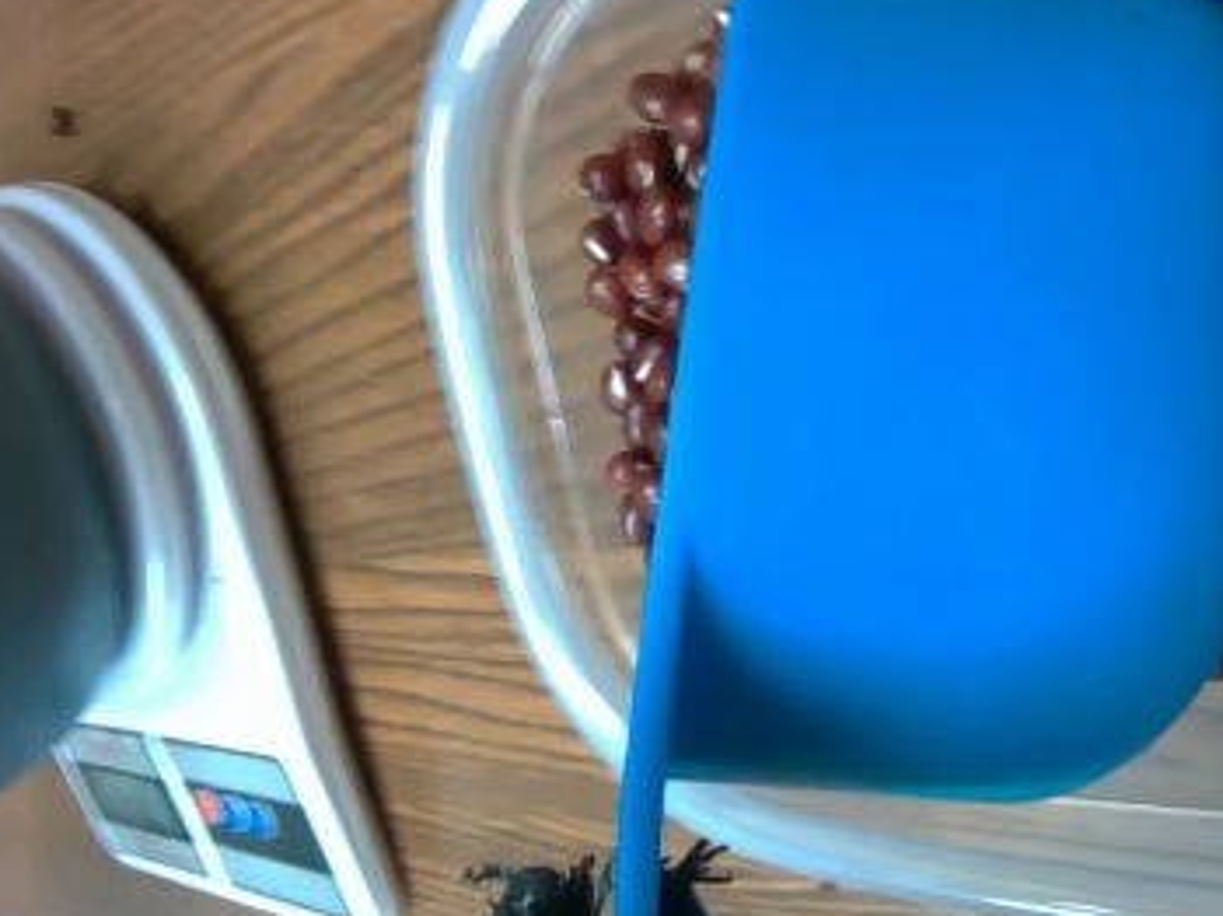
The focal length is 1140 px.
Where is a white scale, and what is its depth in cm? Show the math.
Position in the image: (207, 767)
Edge pixels: (34, 188), (252, 907)
Span in pixels = sqrt((252 - 34)**2 + (907 - 188)**2) = 751 px
Physical span ~ 21.6 cm
Distance from the camera = focal length * physical span / span in pixels = 1140 * 21.6 / 751 = 32.8 cm
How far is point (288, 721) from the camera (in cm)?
29.2
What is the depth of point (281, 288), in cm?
27.5
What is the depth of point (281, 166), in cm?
26.2
